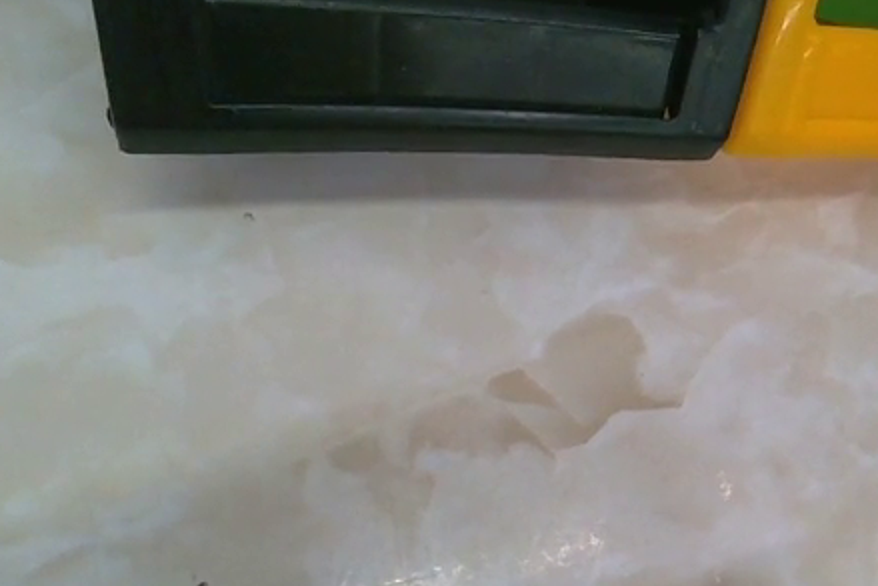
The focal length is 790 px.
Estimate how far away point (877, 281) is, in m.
0.217
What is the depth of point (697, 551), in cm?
17.4
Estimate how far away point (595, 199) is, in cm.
19.3
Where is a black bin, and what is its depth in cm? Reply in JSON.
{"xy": [569, 17], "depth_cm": 14.9}
